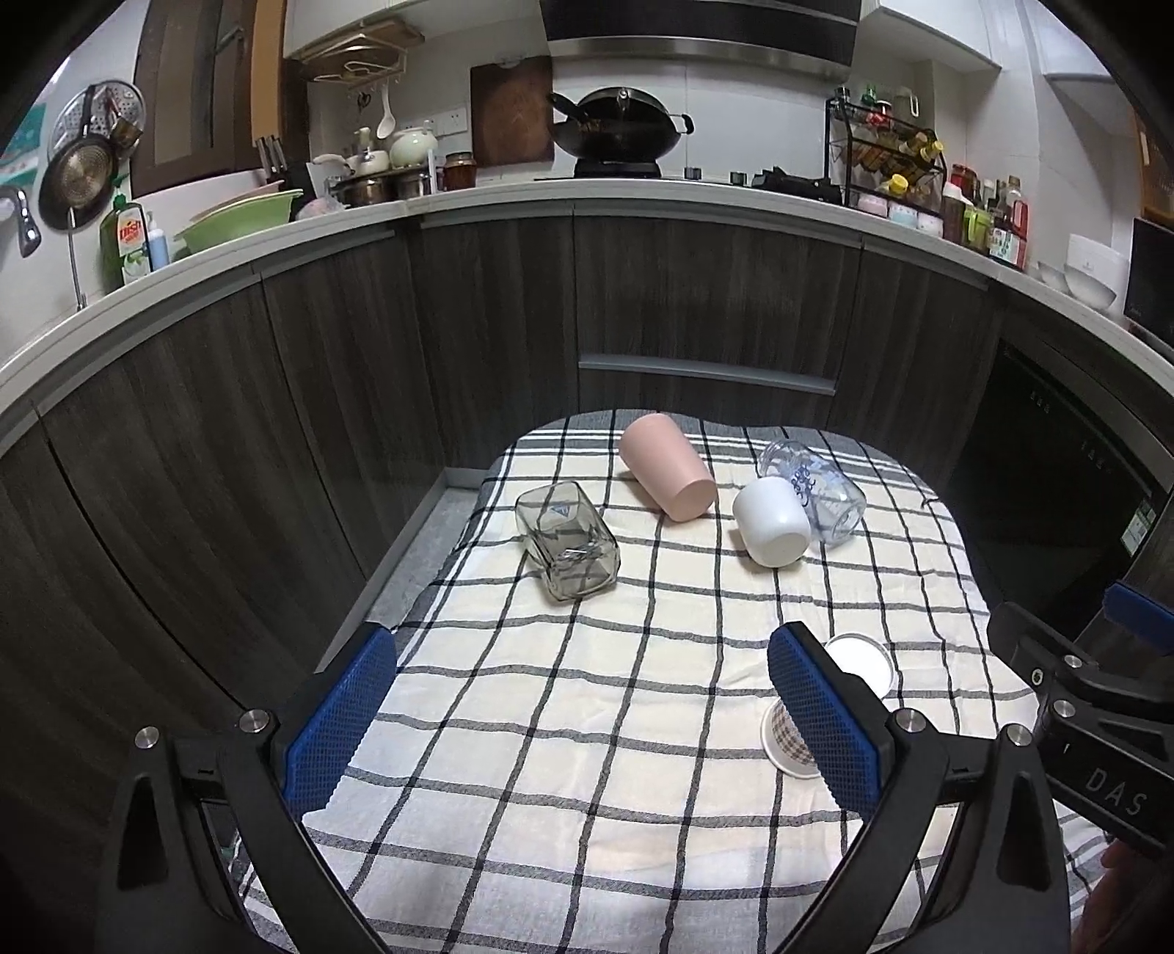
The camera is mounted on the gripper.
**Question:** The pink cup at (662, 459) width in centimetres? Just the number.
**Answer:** 6.7

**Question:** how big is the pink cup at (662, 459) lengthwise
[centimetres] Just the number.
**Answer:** 12.2

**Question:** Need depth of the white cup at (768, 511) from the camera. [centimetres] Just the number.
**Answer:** 38.4

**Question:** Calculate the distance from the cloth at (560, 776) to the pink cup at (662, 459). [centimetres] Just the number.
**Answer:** 31.2

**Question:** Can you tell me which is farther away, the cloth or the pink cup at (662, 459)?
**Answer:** pink cup

